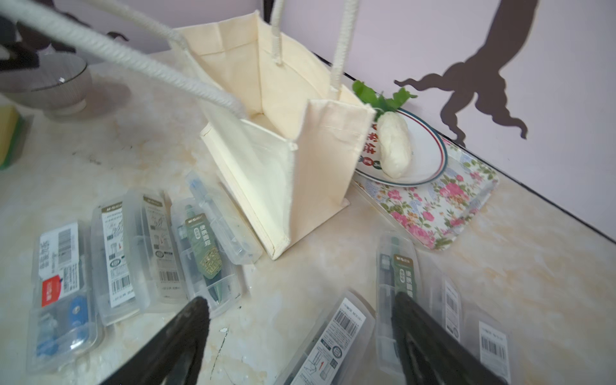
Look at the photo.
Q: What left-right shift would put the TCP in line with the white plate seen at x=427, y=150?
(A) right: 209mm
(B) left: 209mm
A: (A)
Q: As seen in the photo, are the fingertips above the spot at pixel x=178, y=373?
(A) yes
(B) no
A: (A)
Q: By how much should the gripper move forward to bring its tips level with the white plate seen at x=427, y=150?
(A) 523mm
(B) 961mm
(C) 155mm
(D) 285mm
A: (D)
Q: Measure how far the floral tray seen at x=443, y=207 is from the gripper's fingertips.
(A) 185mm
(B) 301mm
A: (B)
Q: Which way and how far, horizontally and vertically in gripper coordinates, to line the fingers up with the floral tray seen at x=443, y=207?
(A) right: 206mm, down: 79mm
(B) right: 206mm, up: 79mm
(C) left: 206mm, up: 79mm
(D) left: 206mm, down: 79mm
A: (A)
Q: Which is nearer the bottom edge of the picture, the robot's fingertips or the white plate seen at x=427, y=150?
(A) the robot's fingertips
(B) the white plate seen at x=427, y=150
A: (A)
